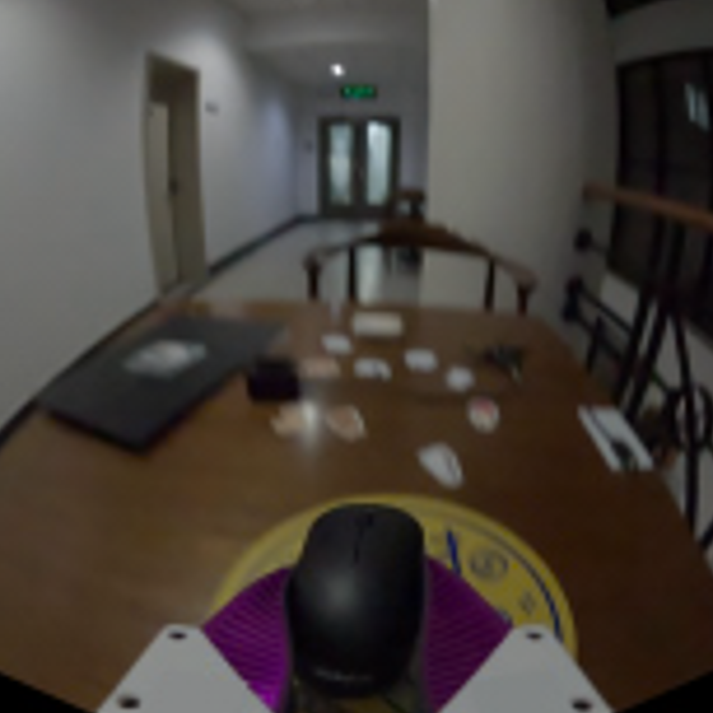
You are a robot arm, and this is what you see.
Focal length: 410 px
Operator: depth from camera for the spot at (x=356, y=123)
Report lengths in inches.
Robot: Close to 235.9 in.
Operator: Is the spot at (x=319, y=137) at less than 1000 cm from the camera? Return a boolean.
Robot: true
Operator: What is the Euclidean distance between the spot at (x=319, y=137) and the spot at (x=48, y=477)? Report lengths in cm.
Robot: About 700.0 cm apart.
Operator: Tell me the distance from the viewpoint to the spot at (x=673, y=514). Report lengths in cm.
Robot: I'd estimate 26.6 cm.
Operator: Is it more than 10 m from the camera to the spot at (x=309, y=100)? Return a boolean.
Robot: false
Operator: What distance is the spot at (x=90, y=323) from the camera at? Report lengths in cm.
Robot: 214.3 cm from the camera.
